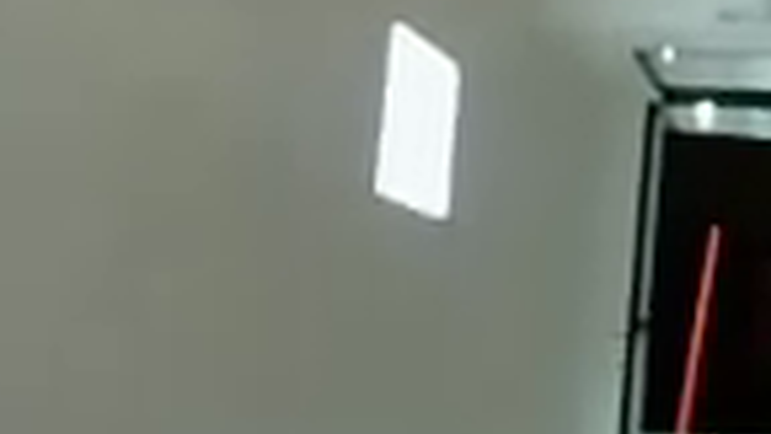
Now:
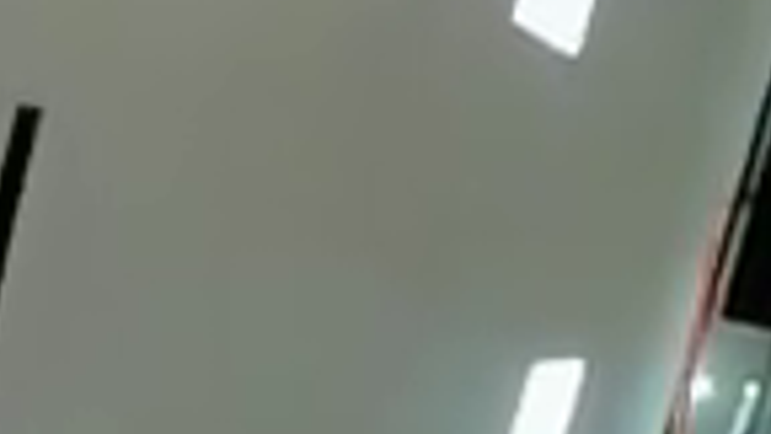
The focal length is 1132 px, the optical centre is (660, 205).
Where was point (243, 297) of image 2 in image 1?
out of view
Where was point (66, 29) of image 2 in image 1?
out of view
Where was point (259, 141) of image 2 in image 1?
[152, 351]
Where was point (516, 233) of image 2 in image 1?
[421, 401]
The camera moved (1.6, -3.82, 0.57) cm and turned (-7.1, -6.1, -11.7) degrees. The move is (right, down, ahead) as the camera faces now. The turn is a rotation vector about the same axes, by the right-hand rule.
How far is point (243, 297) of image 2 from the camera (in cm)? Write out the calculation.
In image 1: out of view, so can't triangulate
Estimated depth ≈ 266.6 cm
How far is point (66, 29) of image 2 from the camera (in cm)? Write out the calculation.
In image 1: out of view, so can't triangulate
Estimated depth ≈ 190.1 cm
